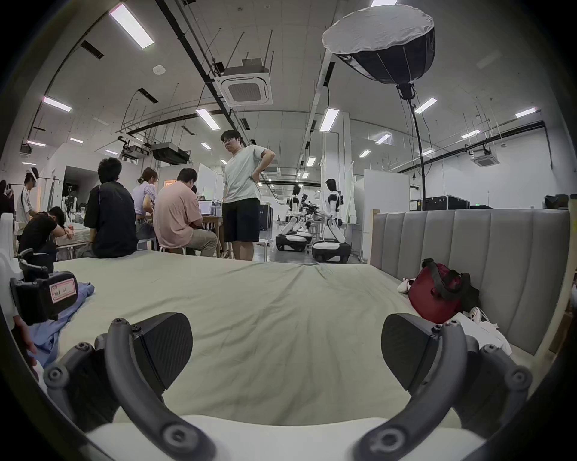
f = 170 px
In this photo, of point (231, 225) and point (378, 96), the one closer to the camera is point (231, 225).
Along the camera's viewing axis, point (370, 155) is 645 cm out.
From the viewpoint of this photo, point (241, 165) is 160 cm away.
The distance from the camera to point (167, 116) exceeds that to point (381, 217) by 333 cm.
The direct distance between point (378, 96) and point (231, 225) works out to 580 cm.
